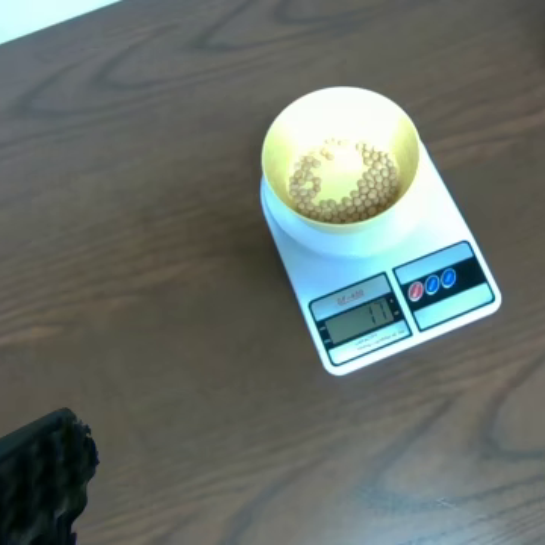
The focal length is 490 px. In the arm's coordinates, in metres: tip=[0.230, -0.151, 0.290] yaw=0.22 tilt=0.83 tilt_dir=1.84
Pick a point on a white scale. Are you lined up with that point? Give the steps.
White scale: pixel (394, 285)
Where the gripper would land if it went straight down: (344, 460)
Error right in the image ≈ 0.042 m
Error up in the image ≈ 0.131 m
Image right, in the arm's axes = (cos(yaw), sin(yaw)) = (cos(0.22), sin(0.22)) = (0.976, 0.218)
Image up, in the arm's axes = (-sin(yaw), cos(yaw)) = (-0.218, 0.976)
Move = error right × image right + error up × image up = 0.042 × (0.976, 0.218) + 0.131 × (-0.218, 0.976) = (0.012, 0.137) m
Goal = tip + move = (0.230, -0.151) + (0.012, 0.137) = (0.242, -0.014) m
Length of the move = √(0.012² + 0.137²) = 0.138 m
Lined up (within 0.02 m)? 0.138 ≥ 0.02, so no
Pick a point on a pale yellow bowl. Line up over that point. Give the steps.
Pale yellow bowl: pixel (350, 114)
Where the gripper would land if it went straight down: (344, 460)
Error right in the image ≈ 0.008 m
Error up in the image ≈ 0.261 m
Image right, in the arm's axes = (cos(yaw), sin(yaw)) = (cos(0.22), sin(0.22)) = (0.976, 0.218)
Image up, in the arm's axes = (-sin(yaw), cos(yaw)) = (-0.218, 0.976)
Move = error right × image right + error up × image up = 0.008 × (0.976, 0.218) + 0.261 × (-0.218, 0.976) = (-0.049, 0.256) m
Goal = tip + move = (0.230, -0.151) + (-0.049, 0.256) = (0.181, 0.105) m
Length of the move = √((-0.049)² + 0.256²) = 0.261 m
Lined up before moving (within 0.02 m)? 0.261 ≥ 0.02, so no
